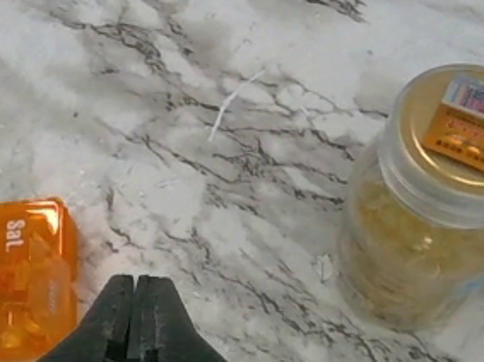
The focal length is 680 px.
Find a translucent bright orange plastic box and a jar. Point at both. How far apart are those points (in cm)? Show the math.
Translucent bright orange plastic box: at (19, 308), depth ≈ 23.9 cm
Jar: at (445, 185), depth ≈ 15.2 cm
Difference across the image ≈ 12.3 cm
Depth difference = 23.9 - 15.2 = 8.7 cm
Distance = √(difference across the image² + depth difference²) = √(12.3² + 8.7²) = 15.1 cm
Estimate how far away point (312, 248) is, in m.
0.254
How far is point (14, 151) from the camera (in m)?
0.291
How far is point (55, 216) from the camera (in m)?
0.248
